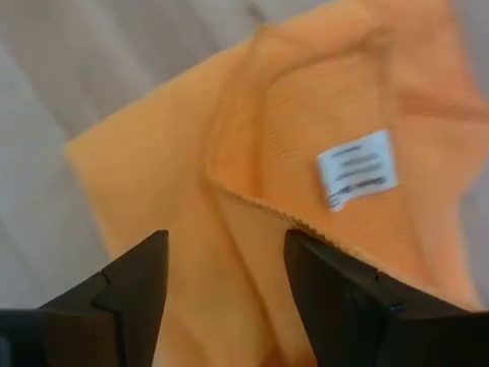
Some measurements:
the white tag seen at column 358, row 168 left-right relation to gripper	right
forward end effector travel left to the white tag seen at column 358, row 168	0.02 m
